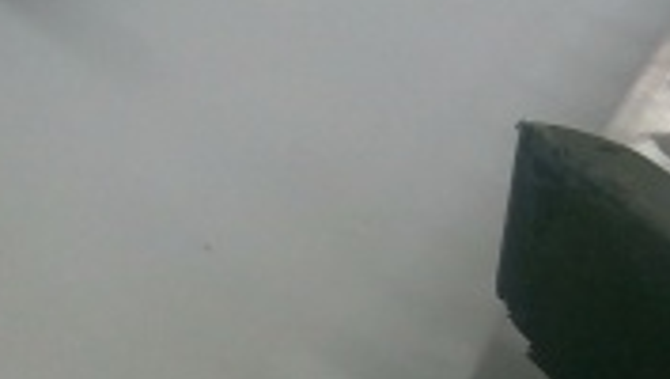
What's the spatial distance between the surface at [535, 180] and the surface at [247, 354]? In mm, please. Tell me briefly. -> approx 126 mm
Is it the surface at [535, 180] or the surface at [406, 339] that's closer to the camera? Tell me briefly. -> Going with the surface at [535, 180].
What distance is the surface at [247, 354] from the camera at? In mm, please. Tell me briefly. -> Somewhere near 209 mm.
